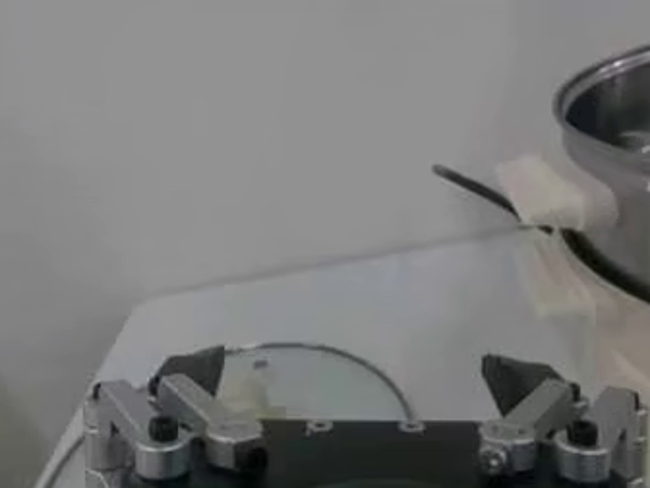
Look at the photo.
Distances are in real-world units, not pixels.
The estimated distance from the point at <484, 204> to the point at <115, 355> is 15.7 inches.
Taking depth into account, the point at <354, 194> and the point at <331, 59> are 5.5 inches apart.
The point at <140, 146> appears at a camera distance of 24.9 inches.
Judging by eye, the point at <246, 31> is 22.9 inches from the camera.
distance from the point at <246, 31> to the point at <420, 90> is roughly 6.8 inches
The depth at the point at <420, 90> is 23.7 inches.
